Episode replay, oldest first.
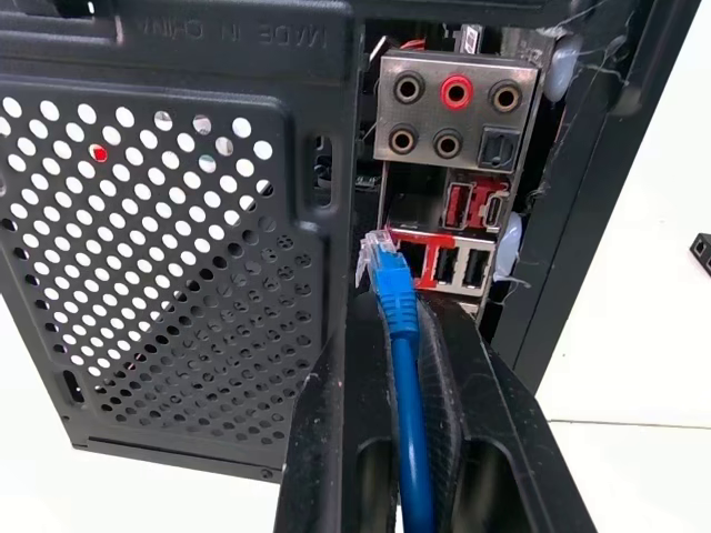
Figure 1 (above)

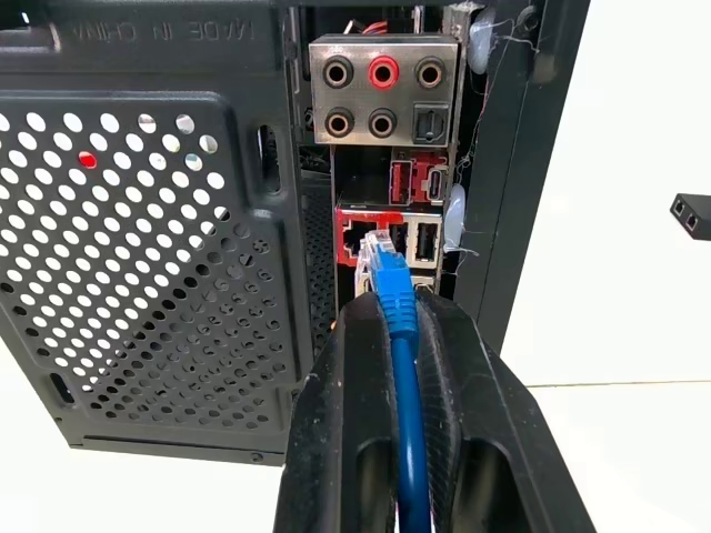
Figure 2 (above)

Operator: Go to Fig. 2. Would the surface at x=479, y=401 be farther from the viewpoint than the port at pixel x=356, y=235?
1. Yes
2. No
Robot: 2
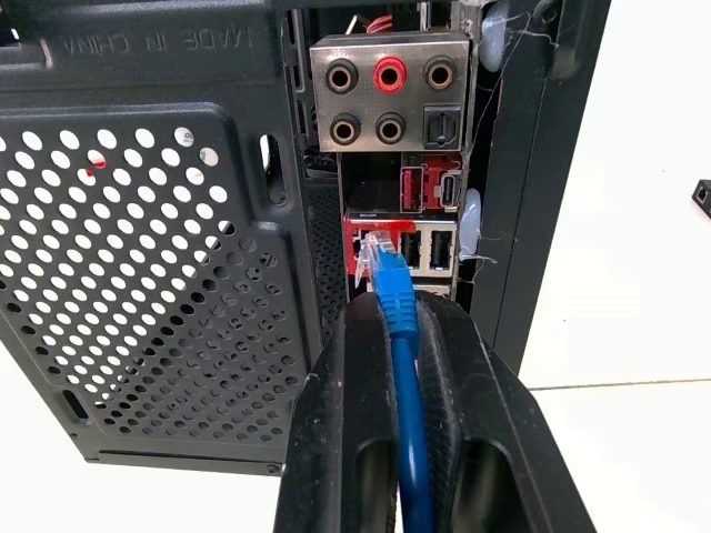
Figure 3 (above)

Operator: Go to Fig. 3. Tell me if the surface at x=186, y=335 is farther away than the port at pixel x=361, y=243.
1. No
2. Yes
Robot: 2
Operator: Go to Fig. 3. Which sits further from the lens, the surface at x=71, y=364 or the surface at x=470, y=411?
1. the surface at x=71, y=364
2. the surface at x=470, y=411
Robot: 1
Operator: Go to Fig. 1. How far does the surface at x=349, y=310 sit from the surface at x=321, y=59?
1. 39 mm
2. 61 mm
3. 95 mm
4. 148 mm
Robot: 2
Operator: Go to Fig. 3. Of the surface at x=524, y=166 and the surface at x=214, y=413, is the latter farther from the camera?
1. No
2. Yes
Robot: 2
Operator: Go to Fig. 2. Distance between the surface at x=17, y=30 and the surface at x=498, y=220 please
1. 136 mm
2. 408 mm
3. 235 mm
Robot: 1
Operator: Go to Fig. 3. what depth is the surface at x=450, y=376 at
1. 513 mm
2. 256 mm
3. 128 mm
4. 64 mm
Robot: 4
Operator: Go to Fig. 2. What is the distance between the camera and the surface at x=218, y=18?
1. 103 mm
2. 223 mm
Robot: 1
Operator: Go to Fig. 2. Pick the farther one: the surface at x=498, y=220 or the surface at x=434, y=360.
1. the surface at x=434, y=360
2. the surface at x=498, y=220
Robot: 2
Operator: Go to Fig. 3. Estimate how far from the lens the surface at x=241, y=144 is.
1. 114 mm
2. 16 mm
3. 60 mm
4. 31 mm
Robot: 1
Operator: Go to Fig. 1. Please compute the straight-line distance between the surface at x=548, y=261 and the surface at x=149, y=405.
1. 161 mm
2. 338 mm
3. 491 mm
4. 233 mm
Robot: 1
